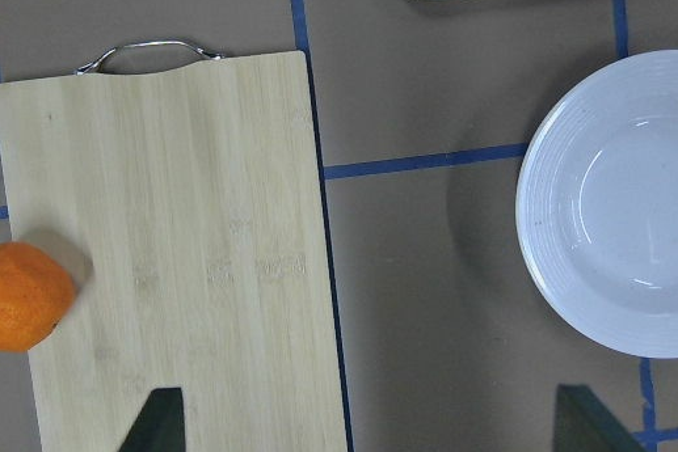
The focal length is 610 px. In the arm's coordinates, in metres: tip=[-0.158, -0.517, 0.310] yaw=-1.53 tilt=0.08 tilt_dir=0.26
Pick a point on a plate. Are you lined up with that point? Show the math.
Plate: pixel (626, 202)
Where the gripper would land: (344, 244)
Offset right in the picture ≈ 0.214 m
Offset up in the picture ≈ 0.028 m
Picture right, in the arm's axes = (cos(yaw), sin(yaw)) = (cos(-1.53), sin(-1.53)) = (0.041, -0.999)
Picture up, in the arm's axes = (-sin(yaw), cos(yaw)) = (0.999, 0.041)
Move = offset right · picture right + offset up · picture up = 0.214 · (0.041, -0.999) + 0.028 · (0.999, 0.041) = (0.037, -0.213) m
New position = tip + move = (-0.158, -0.517) + (0.037, -0.213) = (-0.121, -0.730) m
Distance to move = √(0.037² + (-0.213)²) = 0.216 m
Lined up (within 0.02 m)? 0.216 ≥ 0.02, so no
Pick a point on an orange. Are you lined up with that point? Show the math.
Orange: pixel (12, 296)
Where the gripper would land: (344, 244)
Offset right in the picture ≈ -0.229 m
Offset up in the picture ≈ -0.023 m
Picture right, in the arm's axes = (cos(yaw), sin(yaw)) = (cos(-1.53), sin(-1.53)) = (0.041, -0.999)
Picture up, in the arm's axes = (-sin(yaw), cos(yaw)) = (0.999, 0.041)
Move = offset right · picture right + offset up · picture up = -0.229 · (0.041, -0.999) + (-0.023) · (0.999, 0.041) = (-0.032, 0.228) m
New position = tip + move = (-0.158, -0.517) + (-0.032, 0.228) = (-0.190, -0.289) m
Distance to move = √((-0.032)² + 0.228²) = 0.230 m
Lined up (within 0.02 m)? 0.230 ≥ 0.02, so no
